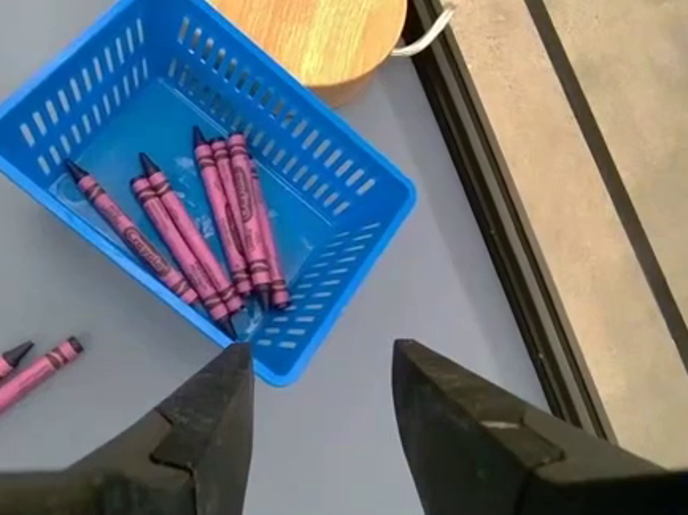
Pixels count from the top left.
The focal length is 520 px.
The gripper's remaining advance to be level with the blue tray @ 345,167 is 15.6cm.
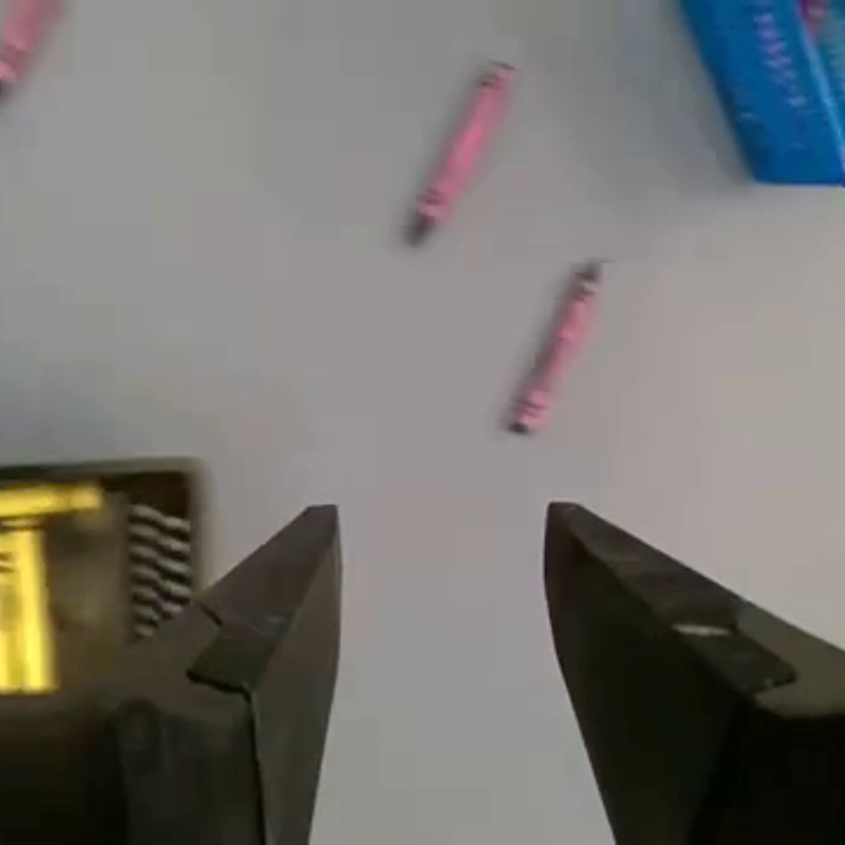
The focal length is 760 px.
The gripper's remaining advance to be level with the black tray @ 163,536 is 11.6cm.
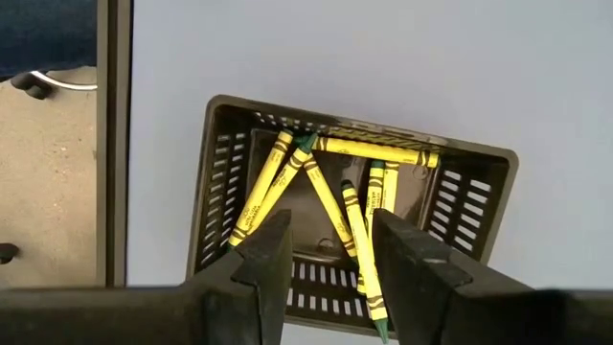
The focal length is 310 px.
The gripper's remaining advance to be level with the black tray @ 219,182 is 6.1cm.
